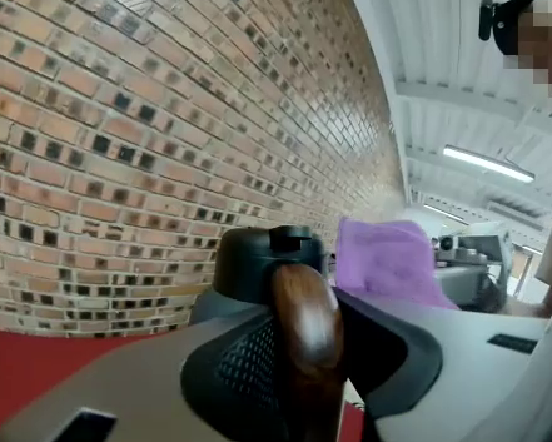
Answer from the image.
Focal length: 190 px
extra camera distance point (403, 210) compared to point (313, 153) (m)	3.955
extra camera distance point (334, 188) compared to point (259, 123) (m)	0.666
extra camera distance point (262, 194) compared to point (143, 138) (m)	0.421
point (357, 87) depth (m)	1.011
